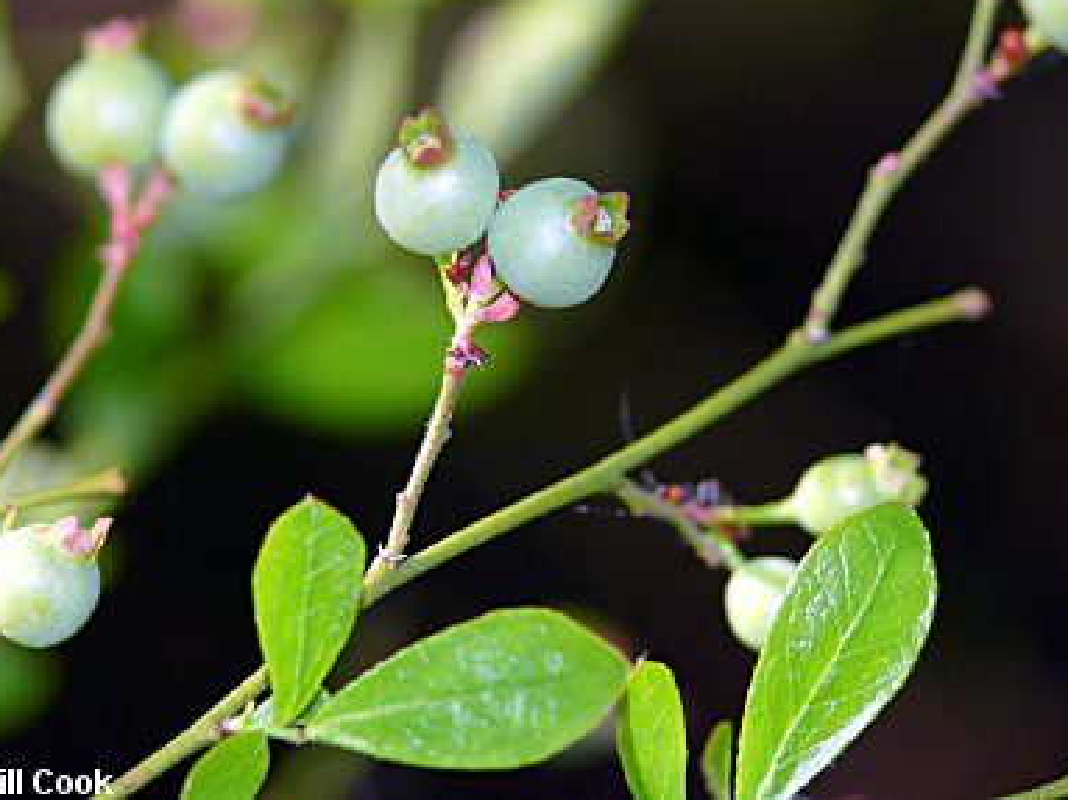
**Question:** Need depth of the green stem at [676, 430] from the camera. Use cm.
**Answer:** ~13.6 cm.

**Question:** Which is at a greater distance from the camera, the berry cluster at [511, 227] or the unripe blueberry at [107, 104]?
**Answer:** The unripe blueberry.

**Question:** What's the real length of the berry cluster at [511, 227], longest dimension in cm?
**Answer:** ~1.2 cm.

